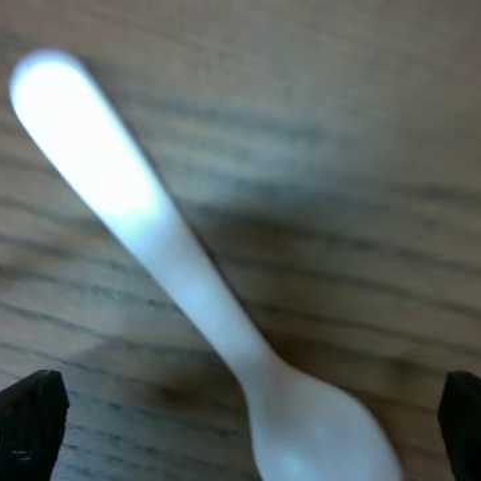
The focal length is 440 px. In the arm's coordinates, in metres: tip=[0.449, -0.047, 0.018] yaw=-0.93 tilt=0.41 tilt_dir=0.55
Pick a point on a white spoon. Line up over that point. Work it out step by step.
White spoon: at (318, 436)
Spot straight below the gripper: (243, 363)
Error right in the image ~ 0.020 m
Error up in the image ~ -0.017 m
Image right, in the arm's axes = (cos(yaw), sin(yaw)) = (cos(-0.93), sin(-0.93)) = (0.598, -0.802)
Image up, in the arm's axes = (-sin(yaw), cos(yaw)) = (0.802, 0.598)
Move = error right * image right + error up * image up = 0.020 * (0.598, -0.802) + (-0.017) * (0.802, 0.598) = (-0.002, -0.026) m
Target = tip + move = (0.449, -0.047) + (-0.002, -0.026) = (0.447, -0.073) m
Distance to move = sqrt((-0.002)**2 + (-0.026)**2) = 0.026 m
Lined up before moving (within 0.02 m)? 0.026 >= 0.02, so no
